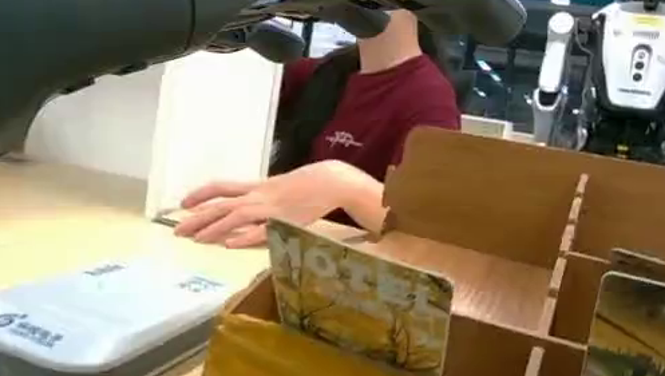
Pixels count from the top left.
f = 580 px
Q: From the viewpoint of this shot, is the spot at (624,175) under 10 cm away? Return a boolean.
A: false
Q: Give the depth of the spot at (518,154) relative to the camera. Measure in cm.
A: 28 cm
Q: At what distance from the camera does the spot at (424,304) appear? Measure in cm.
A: 14 cm
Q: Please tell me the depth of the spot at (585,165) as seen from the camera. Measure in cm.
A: 26 cm
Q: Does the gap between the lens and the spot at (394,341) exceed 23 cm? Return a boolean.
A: false
